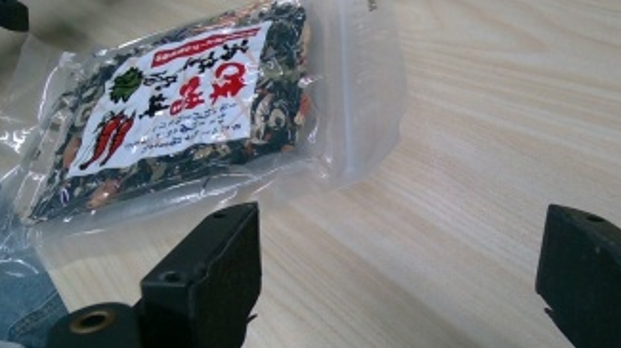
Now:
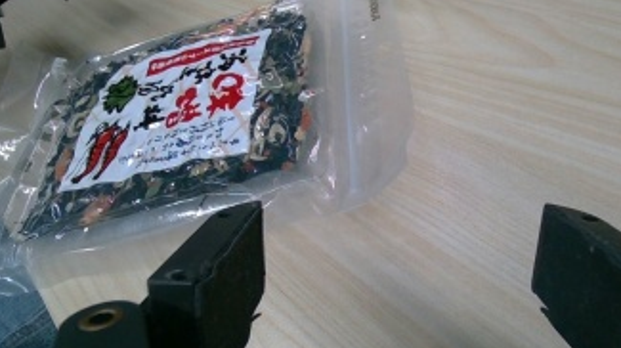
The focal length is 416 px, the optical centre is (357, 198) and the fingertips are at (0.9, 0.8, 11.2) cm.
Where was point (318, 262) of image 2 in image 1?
[315, 239]
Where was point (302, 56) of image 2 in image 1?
[302, 45]
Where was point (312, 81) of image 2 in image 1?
[311, 68]
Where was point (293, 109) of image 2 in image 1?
[292, 96]
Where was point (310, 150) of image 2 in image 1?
[309, 133]
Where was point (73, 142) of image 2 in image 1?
[81, 131]
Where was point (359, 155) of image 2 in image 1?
[355, 137]
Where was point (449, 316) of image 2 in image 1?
[442, 286]
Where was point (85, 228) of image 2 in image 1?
[92, 211]
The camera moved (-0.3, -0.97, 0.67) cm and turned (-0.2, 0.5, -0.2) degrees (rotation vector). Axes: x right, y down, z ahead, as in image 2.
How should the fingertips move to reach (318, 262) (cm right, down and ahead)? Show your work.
Match in image 1: (315, 239)
Lens distortion: small
With the camera's turn undone = (315, 239) rotated by (0.2, -0.5, 0.2) degrees = (311, 237)
Disparity in y = 237 − 262 = -25 px
Pixels from centre = 237 − 198 = 39 px
Depth = (focal length × move down − pixels from centre × move ahead) / disparity = (416 × (-0.97) − 39 × 0.67) / (-25) = (-403.52 − 26.13) / (-25) = -429.65 / (-25) = 17.2 cm
Right of the camera = (x − centre x) × depth / focal length = (318 − 357) × 17.2 / 416 = -1.6 cm
Down from the camera = (y − centre y) × depth / focal length = (262 − 198) × 17.2 / 416 = 2.6 cm
Offset = (right, down, depth) − fingertips = (-1.6, 2.6, 17.2) − (0.9, 0.8, 11.2) = (-2.5, 1.8, 6.0) cm
Between the fingers? no
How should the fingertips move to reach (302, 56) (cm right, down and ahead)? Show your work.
Match in image 1: (302, 45)
Lens distortion: small
With the camera's turn undone = (302, 45) rotated by (0.2, -0.5, 0.2) degrees = (299, 43)
Disparity in y = 43 − 56 = -13 px
Pixels from centre = 43 − 198 = -155 px
Depth = (focal length × move down − pixels from centre × move ahead) / disparity = (416 × (-0.97) − (-155) × 0.67) / (-13) = (-403.52 − (-103.85)) / (-13) = -299.67 / (-13) = 23.1 cm
Right of the camera = (x − centre x) × depth / focal length = (302 − 357) × 23.1 / 416 = -3.1 cm
Down from the camera = (y − centre y) × depth / focal length = (56 − 198) × 23.1 / 416 = -7.9 cm
Offset = (right, down, depth) − fingertips = (-3.1, -7.9, 23.1) − (0.9, 0.8, 11.2) = (-4.0, -8.7, 11.9) cm
Between the fingers? no
